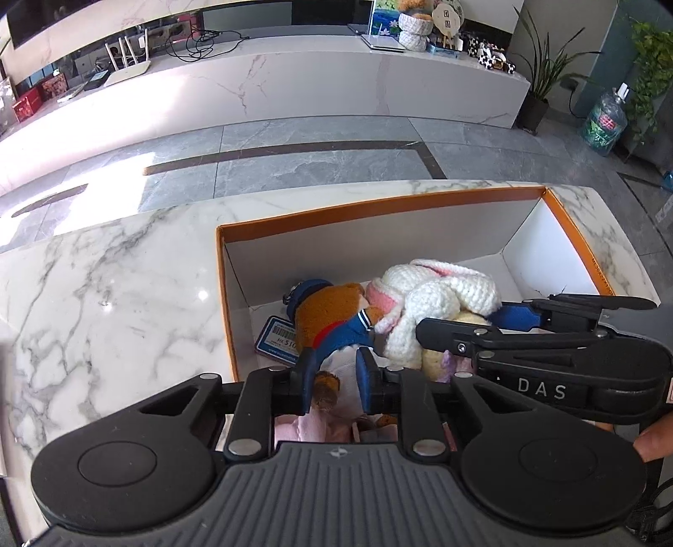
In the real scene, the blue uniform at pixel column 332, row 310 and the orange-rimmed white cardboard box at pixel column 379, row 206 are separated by 8.1 centimetres, point to point.
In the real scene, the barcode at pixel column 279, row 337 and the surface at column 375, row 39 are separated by 133.7 centimetres, point to point.
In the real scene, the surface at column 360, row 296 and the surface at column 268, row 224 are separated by 8.4 centimetres, point to point.
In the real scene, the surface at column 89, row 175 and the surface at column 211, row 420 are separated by 142.4 centimetres, point to point.
